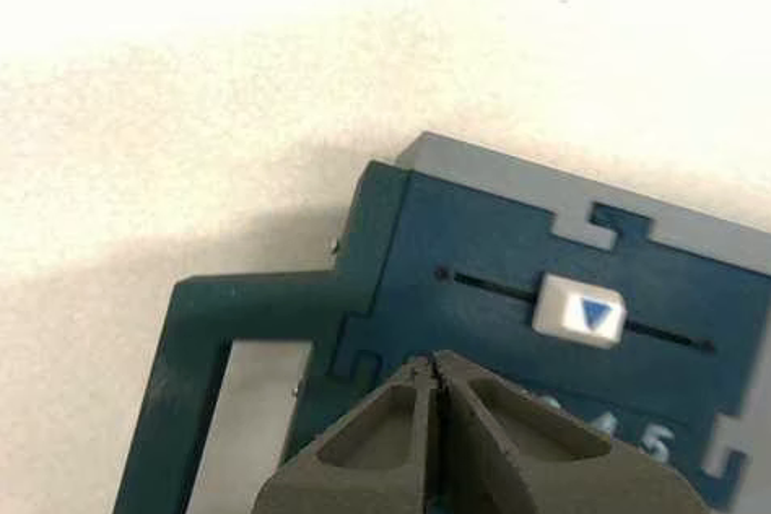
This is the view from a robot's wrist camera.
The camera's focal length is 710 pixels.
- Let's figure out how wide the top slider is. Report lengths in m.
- approximately 0.014 metres
